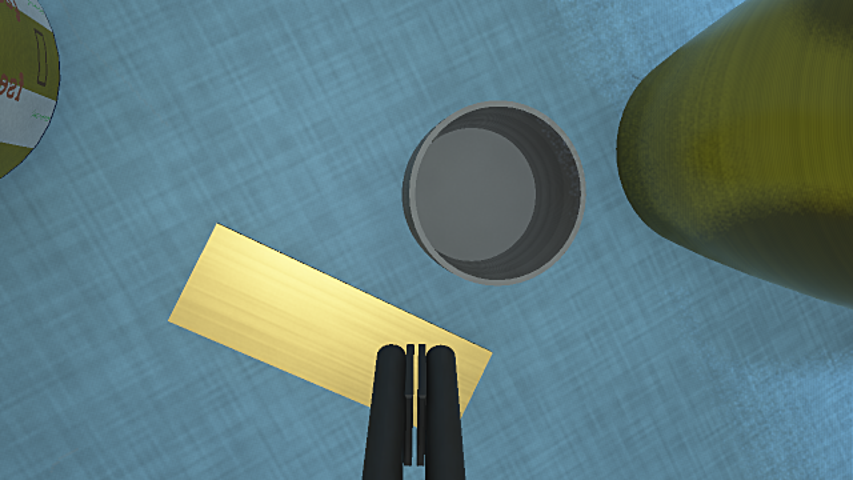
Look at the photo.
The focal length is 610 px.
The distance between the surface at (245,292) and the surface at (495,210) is 2.9 inches.
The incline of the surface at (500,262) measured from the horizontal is 80 degrees.
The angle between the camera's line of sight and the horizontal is 78 degrees.
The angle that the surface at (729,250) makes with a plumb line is 7 degrees.
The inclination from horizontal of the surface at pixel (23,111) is 90 degrees.
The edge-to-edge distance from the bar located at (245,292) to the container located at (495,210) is 0.7 inches.
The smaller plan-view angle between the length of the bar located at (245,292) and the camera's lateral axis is 27 degrees.
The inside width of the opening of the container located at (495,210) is 1.7 inches.
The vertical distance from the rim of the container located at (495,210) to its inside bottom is 1.0 inches.
